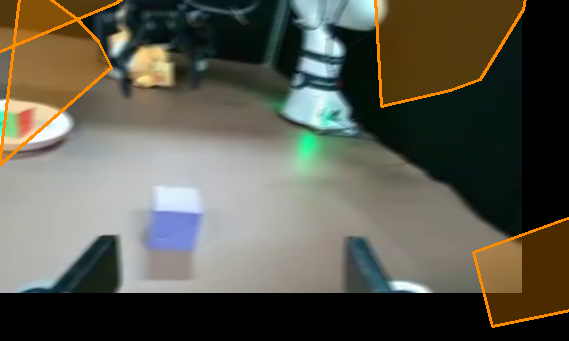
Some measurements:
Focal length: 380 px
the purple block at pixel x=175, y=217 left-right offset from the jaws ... left by 9.6 centimetres
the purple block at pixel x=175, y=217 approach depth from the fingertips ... 31.0 centimetres
